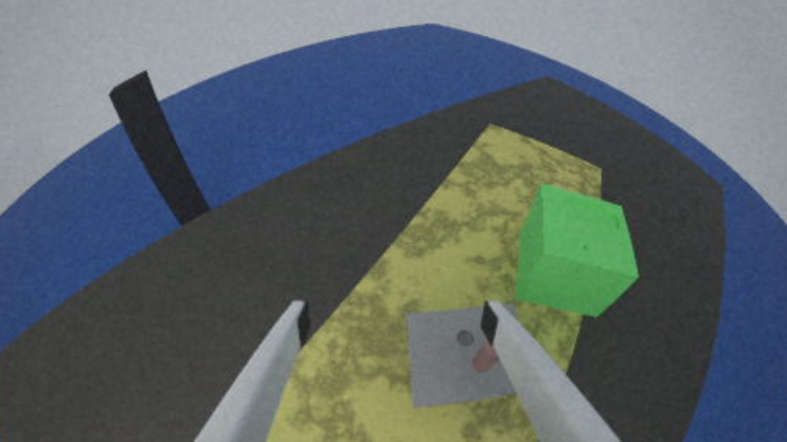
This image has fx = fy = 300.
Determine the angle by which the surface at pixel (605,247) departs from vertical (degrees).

90 deg

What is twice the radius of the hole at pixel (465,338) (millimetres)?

14 mm

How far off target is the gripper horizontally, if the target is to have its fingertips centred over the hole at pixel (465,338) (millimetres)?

56 mm

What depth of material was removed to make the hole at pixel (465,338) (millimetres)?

6 mm

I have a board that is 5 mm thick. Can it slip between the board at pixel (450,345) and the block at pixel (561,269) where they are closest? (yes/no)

yes

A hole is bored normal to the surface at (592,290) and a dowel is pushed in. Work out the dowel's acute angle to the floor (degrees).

0 deg

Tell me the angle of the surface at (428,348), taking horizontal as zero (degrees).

0 deg

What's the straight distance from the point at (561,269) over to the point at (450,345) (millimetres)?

104 mm

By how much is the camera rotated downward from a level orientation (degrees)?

47 deg

